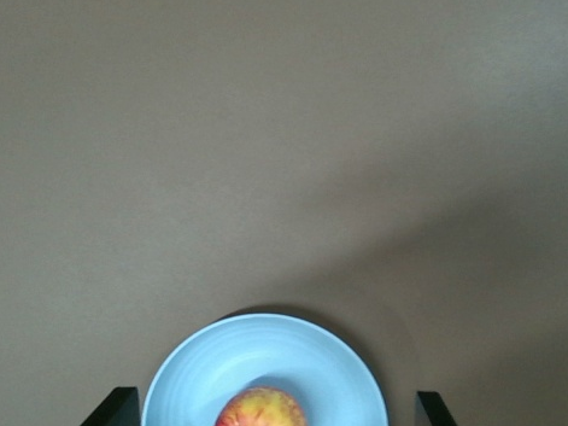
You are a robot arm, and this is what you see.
does the camera sit more than 20 centimeters from the point at (37, 140)
yes
does the camera sit more than 30 centimeters from the point at (103, 18)
yes
does the camera sit more than 16 centimeters from the point at (257, 413)
yes
does the camera sit more than 20 centimeters from the point at (385, 307)
yes
does the camera sit more than 90 centimeters from the point at (441, 71)
no
does the camera sit more than 93 centimeters from the point at (391, 371)
no
Distance of the point at (434, 260) from the lens? Tell me briefly.
It's about 38.2 centimeters away.
Estimate how far the point at (103, 18) lies from the point at (391, 371) in the physical scene. Tell me briefly.
roughly 37.9 centimeters
